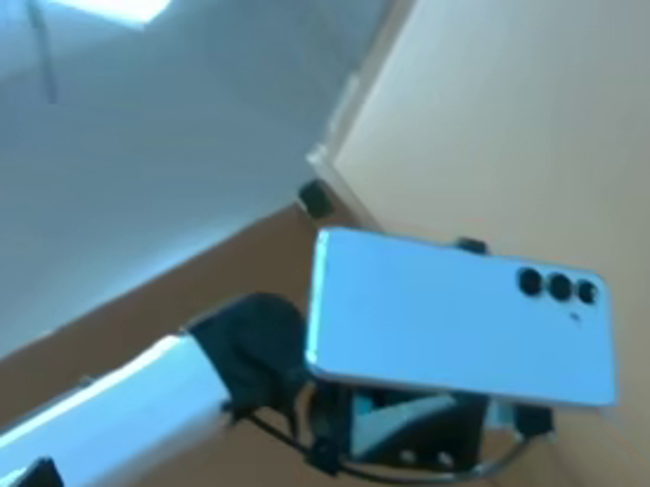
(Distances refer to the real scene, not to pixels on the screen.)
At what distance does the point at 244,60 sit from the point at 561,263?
3023 mm

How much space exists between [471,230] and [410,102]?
0.641 feet

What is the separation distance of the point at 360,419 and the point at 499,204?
0.65m

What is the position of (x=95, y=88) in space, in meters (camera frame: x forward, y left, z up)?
(3.509, 0.983, 0.680)

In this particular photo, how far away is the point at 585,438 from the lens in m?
1.05

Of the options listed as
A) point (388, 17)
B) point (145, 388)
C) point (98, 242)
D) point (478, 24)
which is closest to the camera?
point (145, 388)

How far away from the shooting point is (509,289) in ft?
1.18

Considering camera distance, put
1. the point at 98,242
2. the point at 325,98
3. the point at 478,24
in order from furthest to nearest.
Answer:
1. the point at 325,98
2. the point at 98,242
3. the point at 478,24

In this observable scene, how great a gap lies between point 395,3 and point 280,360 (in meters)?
0.65

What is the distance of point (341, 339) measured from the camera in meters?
0.34

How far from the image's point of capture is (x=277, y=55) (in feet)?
12.43

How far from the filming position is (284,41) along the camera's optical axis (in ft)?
12.59

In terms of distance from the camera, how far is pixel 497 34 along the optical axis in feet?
2.80

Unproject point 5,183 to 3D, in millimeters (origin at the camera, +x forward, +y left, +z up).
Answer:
(3269, 1256, 244)

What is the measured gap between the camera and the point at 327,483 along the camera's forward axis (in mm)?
1022

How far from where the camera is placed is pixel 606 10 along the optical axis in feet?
2.37

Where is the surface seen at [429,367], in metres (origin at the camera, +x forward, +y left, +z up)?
(0.341, -0.047, -0.055)

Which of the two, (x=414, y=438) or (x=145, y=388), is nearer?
(x=414, y=438)

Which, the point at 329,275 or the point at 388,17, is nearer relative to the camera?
the point at 329,275

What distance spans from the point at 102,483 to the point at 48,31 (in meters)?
3.42

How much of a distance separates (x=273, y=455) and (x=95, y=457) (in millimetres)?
593

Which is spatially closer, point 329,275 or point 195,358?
point 329,275

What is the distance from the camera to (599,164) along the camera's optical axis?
81.1 centimetres
